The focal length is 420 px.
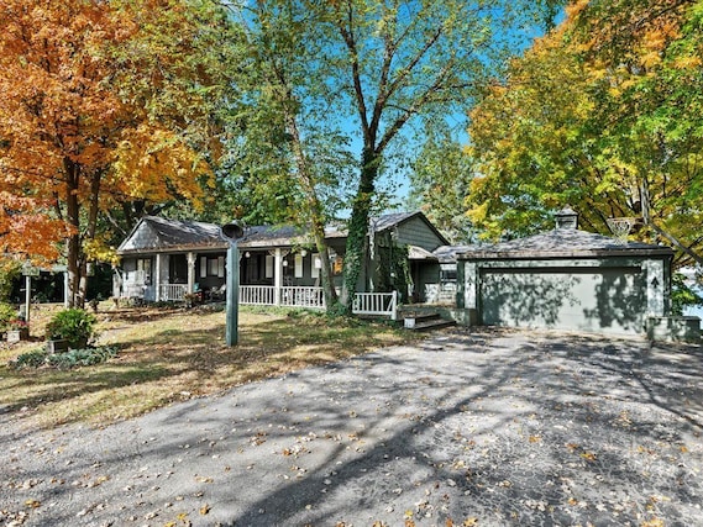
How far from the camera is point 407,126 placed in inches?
550

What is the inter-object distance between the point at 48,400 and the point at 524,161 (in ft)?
47.7

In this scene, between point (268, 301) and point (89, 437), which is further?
point (268, 301)

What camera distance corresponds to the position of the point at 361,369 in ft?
25.0

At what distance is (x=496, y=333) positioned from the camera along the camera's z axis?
1218cm

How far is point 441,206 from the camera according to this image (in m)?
32.8

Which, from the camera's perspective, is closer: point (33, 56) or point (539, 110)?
point (33, 56)

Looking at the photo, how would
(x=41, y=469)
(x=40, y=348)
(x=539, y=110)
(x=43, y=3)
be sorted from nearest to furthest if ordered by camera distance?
1. (x=41, y=469)
2. (x=40, y=348)
3. (x=43, y=3)
4. (x=539, y=110)

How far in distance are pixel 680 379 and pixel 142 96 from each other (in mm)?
14897

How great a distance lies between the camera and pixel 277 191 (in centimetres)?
1232

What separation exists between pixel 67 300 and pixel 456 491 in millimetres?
14826

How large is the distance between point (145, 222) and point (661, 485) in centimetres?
2276

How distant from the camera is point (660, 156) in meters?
12.0

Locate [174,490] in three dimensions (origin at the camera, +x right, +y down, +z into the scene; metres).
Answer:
(-1.42, 1.83, 3.46)

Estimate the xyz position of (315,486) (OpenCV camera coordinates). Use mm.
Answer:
(-291, 1835, 3491)

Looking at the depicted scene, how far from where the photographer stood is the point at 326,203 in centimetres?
1298

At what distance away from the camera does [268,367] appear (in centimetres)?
771

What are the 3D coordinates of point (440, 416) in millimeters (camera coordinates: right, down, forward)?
(1084, 1859, 5111)

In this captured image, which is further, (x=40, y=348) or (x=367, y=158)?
(x=367, y=158)

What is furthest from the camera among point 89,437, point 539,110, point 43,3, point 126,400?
point 539,110

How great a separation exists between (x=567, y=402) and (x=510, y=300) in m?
8.43

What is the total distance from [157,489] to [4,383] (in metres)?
5.31

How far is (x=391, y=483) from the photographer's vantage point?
3538 mm
